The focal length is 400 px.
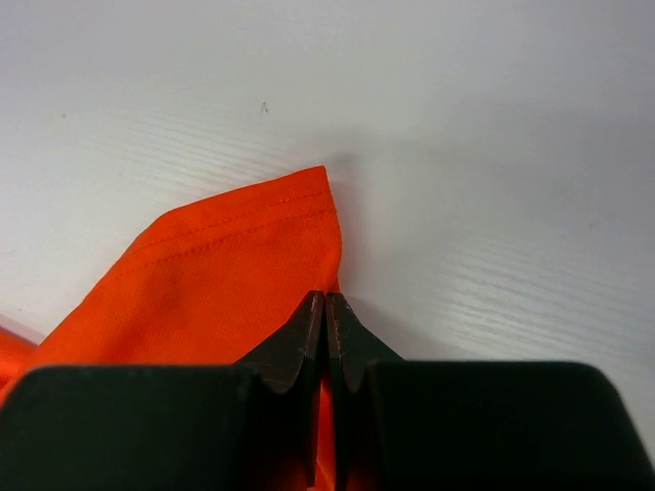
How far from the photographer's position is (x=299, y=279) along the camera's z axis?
16.0 cm

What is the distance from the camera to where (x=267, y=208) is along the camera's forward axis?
0.531 feet

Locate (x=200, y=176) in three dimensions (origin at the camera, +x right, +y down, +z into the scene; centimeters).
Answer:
(-5.4, -2.9, 17.5)

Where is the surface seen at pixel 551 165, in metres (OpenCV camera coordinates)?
(0.084, -0.029, 0.148)

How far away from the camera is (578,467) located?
0.028 m

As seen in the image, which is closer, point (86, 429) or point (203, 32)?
point (86, 429)

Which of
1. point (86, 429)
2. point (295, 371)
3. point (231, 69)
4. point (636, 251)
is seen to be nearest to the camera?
point (86, 429)

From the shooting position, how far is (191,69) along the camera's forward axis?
178 mm

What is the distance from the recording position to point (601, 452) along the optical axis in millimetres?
29

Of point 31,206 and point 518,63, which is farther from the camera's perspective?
point 31,206

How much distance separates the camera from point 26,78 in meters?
0.195

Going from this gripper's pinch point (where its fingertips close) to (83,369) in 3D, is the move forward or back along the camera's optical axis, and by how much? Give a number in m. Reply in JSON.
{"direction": "back", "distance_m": 0.115}

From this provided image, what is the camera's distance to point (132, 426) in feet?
0.100

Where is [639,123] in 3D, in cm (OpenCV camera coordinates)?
(11.3, -4.3, 14.3)

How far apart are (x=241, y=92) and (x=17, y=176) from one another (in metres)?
0.120

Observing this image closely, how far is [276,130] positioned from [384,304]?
0.084m

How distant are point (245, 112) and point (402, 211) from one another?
0.079 metres

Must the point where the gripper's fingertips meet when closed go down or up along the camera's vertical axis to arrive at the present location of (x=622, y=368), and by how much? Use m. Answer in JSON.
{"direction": "down", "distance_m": 0.024}

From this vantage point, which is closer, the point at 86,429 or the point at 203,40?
the point at 86,429

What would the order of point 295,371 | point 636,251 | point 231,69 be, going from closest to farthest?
point 295,371 < point 636,251 < point 231,69

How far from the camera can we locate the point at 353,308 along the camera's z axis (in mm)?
161

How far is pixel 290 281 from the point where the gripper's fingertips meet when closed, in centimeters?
1.9

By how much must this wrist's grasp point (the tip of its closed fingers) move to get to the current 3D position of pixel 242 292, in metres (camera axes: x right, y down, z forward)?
(-0.033, -0.001, 0.014)

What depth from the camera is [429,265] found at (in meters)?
0.156

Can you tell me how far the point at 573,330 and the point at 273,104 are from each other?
14.6 centimetres

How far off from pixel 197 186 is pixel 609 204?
16.2cm

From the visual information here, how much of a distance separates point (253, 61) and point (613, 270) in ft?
0.535
